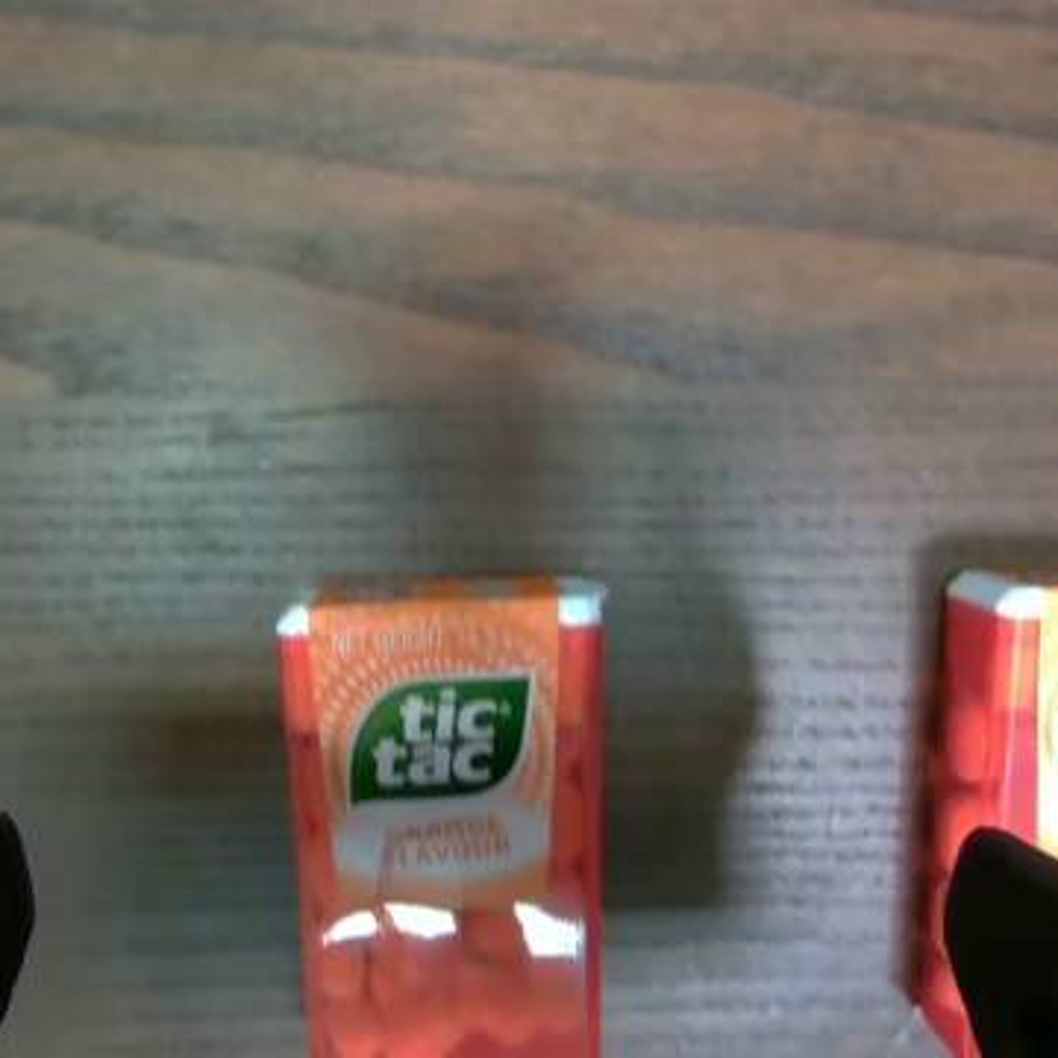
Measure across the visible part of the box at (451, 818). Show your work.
Actual span ≈ 3.6 cm
Edge pixels: (295, 818), (598, 818)
Span in the image = 598 − 295 = 303 px
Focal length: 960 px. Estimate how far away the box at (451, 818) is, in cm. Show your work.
Depth = focal length × actual span / span in the image = 960 × 3.6 / 303 = 11.4 cm
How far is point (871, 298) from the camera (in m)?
0.119
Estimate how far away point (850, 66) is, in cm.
11.6
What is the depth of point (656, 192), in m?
0.117
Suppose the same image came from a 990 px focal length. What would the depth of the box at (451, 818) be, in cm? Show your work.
Depth = focal length × actual span / span in the image = 990 × 3.6 / 303 = 11.8 cm
